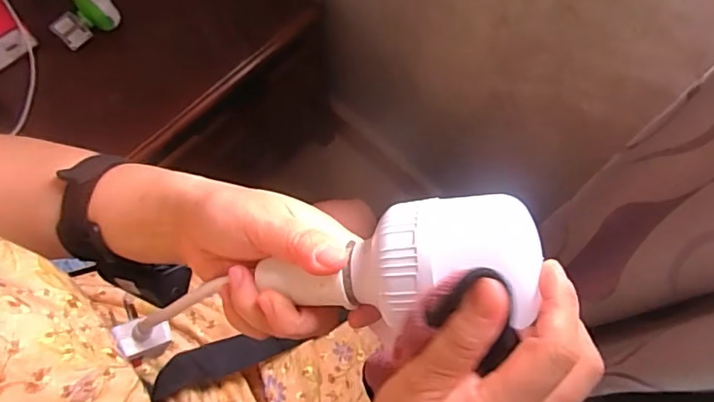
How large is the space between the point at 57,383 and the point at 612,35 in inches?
20.40

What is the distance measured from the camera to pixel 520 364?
0.220 meters

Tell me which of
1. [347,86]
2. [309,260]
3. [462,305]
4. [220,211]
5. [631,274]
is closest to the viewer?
[462,305]

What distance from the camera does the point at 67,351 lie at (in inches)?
10.81

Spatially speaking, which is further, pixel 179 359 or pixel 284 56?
pixel 284 56

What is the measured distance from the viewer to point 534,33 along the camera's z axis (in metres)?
0.583

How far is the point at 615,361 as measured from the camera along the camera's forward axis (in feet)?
1.637

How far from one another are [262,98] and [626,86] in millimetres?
553

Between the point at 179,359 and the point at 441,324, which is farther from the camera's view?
the point at 179,359

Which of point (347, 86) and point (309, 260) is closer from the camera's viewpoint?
point (309, 260)

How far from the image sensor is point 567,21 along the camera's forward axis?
21.24 inches

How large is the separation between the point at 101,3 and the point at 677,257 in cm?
77.8

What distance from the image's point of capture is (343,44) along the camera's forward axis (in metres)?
0.975

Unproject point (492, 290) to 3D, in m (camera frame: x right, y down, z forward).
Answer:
(0.056, 0.036, 0.223)

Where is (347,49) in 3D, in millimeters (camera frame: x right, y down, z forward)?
(-17, -272, 975)

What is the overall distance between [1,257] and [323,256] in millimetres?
173

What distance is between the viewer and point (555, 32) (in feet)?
1.835

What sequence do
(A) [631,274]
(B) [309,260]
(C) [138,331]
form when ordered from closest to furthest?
(B) [309,260]
(C) [138,331]
(A) [631,274]

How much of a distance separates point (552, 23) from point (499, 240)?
38.9 cm

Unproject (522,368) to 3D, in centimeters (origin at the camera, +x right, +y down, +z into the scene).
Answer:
(6.7, 6.7, 21.9)

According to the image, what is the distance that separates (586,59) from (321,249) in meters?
0.418

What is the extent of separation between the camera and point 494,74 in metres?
0.701

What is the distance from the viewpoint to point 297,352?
58.1cm
